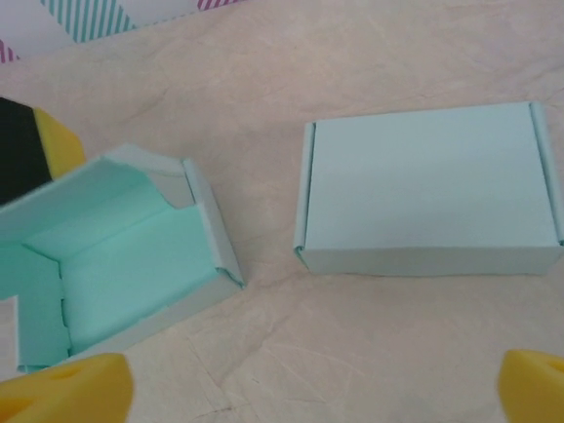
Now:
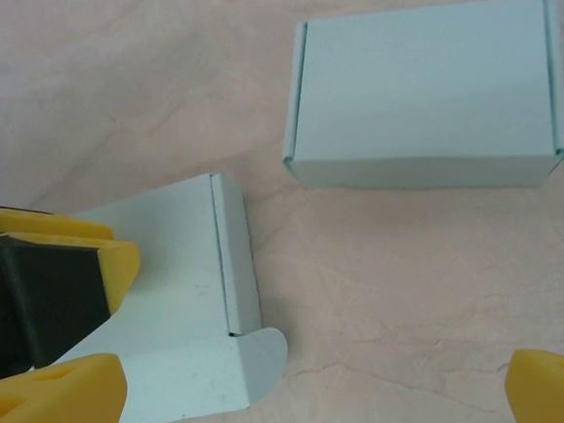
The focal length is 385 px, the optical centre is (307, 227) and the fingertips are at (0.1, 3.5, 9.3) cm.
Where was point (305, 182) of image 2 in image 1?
[314, 270]
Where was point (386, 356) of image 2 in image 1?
out of view
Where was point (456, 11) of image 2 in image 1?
[451, 114]
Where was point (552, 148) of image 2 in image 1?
[556, 240]
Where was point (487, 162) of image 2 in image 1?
[493, 252]
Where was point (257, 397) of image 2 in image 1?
out of view
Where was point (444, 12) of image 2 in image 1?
[440, 115]
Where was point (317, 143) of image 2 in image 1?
[327, 233]
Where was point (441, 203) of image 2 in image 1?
[450, 290]
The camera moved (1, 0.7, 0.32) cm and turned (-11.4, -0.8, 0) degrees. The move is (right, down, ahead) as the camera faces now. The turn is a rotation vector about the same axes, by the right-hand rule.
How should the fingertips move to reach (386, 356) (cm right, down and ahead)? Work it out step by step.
Match in image 1: out of view, so can't triangulate
Depth by eye ≈ 22.9 cm
Right of the camera = (x - centre x) * depth / focal length = (386 - 307) * 22.9 / 385 = 4.7 cm
Down from the camera = (y - centre y) * depth / focal length = (356 - 227) * 22.9 / 385 = 7.7 cm
Offset = (right, down, depth) - fingertips = (4.7, 7.7, 22.9) - (0.1, 3.5, 9.3) = (4.6, 4.2, 13.6) cm
Between the fingers? no
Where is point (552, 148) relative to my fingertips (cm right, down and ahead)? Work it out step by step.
Match in image 1: (556, 240)
Lens distortion: small
With the camera's turn undone = (556, 240) rotated by (11.4, 0.8, 0) degrees = (567, 163)
Parallax in x = 567 - 552 = 15 px
Pixels from centre = 567 - 307 = 260 px
Depth = (focal length * move right - pixels from centre * move ahead) / parallax = (385 * 1 - 260 * 0.32) / 15 = (385 - 83.2) / 15 = 301.8 / 15 = 20.1 cm
Right of the camera ≈ 13.0 cm
Down from the camera ≈ -4.2 cm
Offset = (right, down, depth) - fingertips = (13.0, -4.2, 20.1) - (0.1, 3.5, 9.3) = (12.9, -7.7, 10.8) cm
Between the fingers? no
